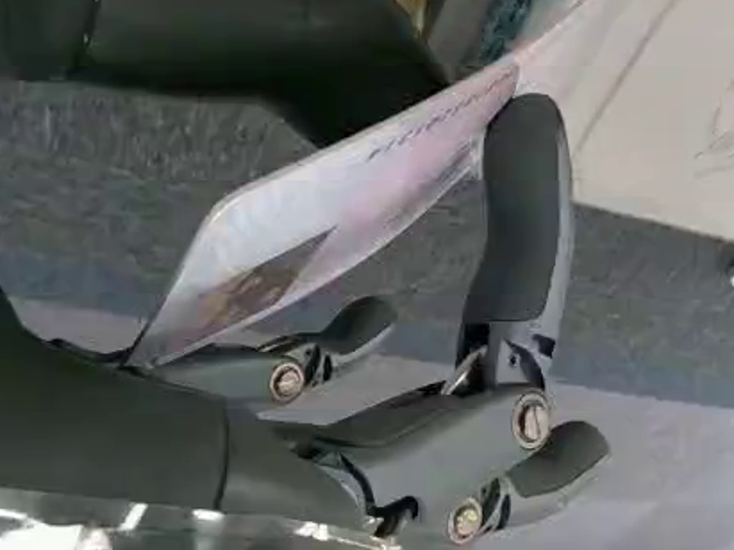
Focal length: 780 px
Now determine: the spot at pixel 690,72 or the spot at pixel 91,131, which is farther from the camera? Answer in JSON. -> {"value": "spot at pixel 91,131"}
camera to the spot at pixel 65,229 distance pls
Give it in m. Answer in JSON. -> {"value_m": 1.24}
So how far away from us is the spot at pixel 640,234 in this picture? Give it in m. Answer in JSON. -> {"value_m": 1.34}
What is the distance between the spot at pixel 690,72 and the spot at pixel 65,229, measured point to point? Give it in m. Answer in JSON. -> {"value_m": 1.21}
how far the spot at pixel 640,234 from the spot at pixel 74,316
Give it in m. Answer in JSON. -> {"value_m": 1.00}
